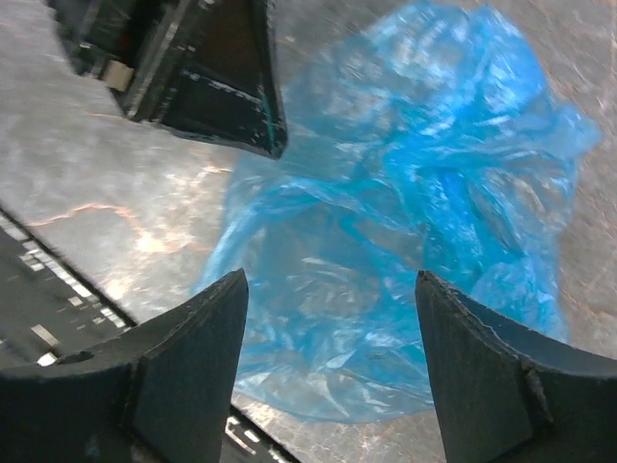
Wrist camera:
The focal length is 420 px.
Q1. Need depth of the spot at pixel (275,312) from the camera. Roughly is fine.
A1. 28cm

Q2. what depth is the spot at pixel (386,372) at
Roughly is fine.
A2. 28cm

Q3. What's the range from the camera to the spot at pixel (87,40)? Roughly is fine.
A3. 14cm

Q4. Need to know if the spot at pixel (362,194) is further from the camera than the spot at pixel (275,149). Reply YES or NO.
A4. YES

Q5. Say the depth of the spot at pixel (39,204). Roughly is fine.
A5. 29cm

